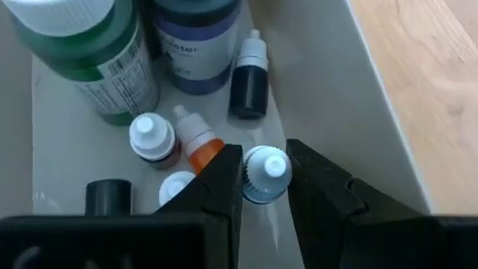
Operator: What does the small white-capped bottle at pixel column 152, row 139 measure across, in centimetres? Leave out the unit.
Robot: 1.8
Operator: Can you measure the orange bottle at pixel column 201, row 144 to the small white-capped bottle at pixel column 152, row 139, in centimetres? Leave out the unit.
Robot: 2.1
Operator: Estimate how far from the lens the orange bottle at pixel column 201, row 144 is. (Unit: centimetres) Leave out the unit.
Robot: 13.3
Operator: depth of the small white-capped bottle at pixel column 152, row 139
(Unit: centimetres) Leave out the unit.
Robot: 12.3
